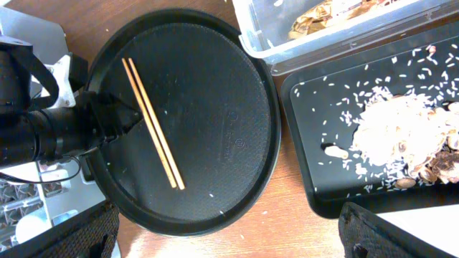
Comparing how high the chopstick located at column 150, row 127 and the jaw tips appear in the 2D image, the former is higher.
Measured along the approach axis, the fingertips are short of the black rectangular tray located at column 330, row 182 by 18.7 centimetres.
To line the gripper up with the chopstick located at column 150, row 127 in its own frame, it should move 13.3 centimetres left and 9.4 centimetres down.
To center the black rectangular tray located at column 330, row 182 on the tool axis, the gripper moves 14.0 centimetres right and 12.8 centimetres down.
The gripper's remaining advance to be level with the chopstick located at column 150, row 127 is 29.1 centimetres.
